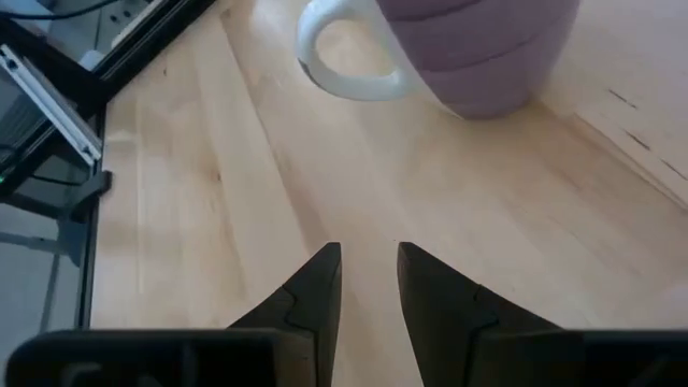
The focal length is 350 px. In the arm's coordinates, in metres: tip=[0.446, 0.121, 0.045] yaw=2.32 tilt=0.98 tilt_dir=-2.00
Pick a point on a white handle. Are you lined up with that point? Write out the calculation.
White handle: pixel (343, 65)
Spot straight below the gripper: (431, 294)
Offset right in the picture: about -0.042 m
Offset up in the picture: about 0.168 m
Picture right, in the arm's axes = (cos(yaw), sin(yaw)) = (cos(2.32), sin(2.32)) = (-0.681, 0.732)
Picture up, in the arm's axes = (-sin(yaw), cos(yaw)) = (-0.732, -0.681)
Move = offset right * picture right + offset up * picture up = -0.042 * (-0.681, 0.732) + 0.168 * (-0.732, -0.681) = (-0.094, -0.145) m
New position = tip + move = (0.446, 0.121) + (-0.094, -0.145) = (0.352, -0.024) m
Distance to move = sqrt((-0.094)^2 + (-0.145)^2) = 0.173 m
Lined up (within 0.02 m)? 0.173 >= 0.02, so no
